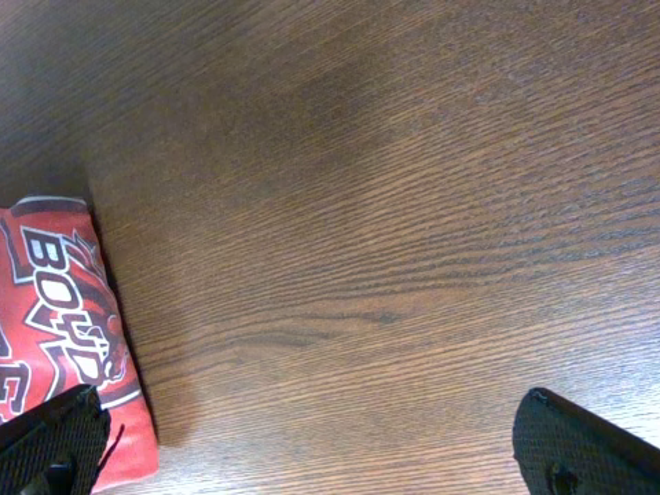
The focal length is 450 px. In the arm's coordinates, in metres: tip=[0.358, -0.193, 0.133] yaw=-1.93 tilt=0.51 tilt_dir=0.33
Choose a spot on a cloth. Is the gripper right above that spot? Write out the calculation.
Cloth: at (3, 261)
Going straight down, the gripper lands at: (403, 304)
Gap right in the image ~ -0.241 m
Gap up in the image ~ 0.015 m
Image right, in the arm's axes = (cos(yaw), sin(yaw)) = (cos(-1.93), sin(-1.93)) = (-0.352, -0.936)
Image up, in the arm's axes = (-sin(yaw), cos(yaw)) = (0.936, -0.352)
Move = gap right * image right + gap up * image up = -0.241 * (-0.352, -0.936) + 0.015 * (0.936, -0.352) = (0.099, 0.220) m
Goal = tip + move = (0.358, -0.193) + (0.099, 0.220) = (0.457, 0.027) m
Distance to move = sqrt(0.099**2 + 0.220**2) = 0.241 m
Lined up (within 0.02 m)? 0.241 >= 0.02, so no
